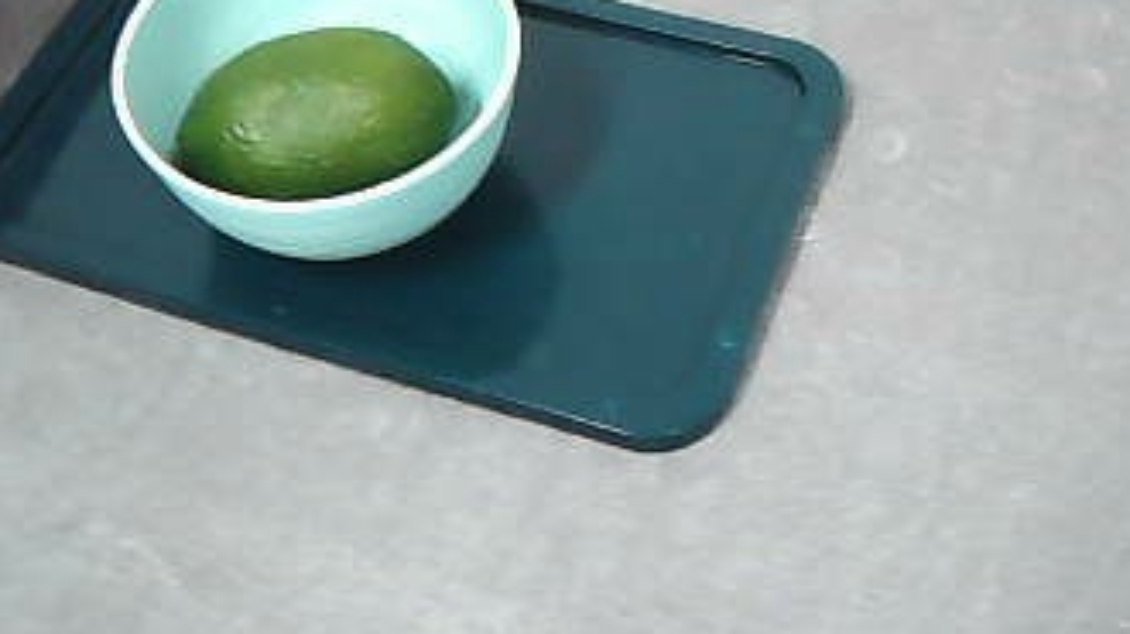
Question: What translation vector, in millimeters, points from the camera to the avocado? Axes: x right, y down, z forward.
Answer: (-82, -71, 445)

